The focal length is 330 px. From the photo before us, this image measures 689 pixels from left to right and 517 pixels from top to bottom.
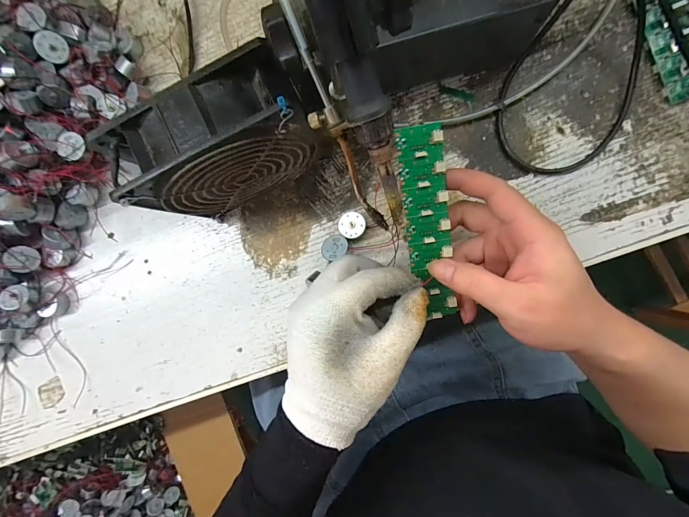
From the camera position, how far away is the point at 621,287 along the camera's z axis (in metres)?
0.92

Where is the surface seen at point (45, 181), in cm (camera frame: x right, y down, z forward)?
(-26.2, -6.7, 28.5)

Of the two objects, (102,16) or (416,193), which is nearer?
(416,193)

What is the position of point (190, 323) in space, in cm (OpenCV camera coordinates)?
(-14.5, 6.1, 30.8)

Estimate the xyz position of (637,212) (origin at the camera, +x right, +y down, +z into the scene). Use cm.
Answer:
(23.6, -3.7, 26.3)

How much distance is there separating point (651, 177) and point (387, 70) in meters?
0.23

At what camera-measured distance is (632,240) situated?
0.26 metres

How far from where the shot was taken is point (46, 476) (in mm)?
445

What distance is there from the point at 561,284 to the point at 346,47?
0.576ft

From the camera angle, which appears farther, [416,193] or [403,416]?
[403,416]

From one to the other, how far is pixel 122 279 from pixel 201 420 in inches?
11.42

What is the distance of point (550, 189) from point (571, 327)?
5.07 inches

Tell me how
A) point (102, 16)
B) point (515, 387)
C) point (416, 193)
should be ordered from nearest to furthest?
1. point (416, 193)
2. point (102, 16)
3. point (515, 387)

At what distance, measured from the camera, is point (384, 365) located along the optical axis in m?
0.20

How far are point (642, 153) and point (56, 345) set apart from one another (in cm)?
55.0

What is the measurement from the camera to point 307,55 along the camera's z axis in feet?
0.52

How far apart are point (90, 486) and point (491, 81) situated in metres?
0.71

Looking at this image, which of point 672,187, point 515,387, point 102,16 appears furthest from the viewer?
point 515,387

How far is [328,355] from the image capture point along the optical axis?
0.20m

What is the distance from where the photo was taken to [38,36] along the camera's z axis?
0.884ft

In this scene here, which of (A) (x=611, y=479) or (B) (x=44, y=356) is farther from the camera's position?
(B) (x=44, y=356)

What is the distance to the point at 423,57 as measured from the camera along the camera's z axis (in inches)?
10.96

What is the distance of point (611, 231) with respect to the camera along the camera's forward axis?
0.27m
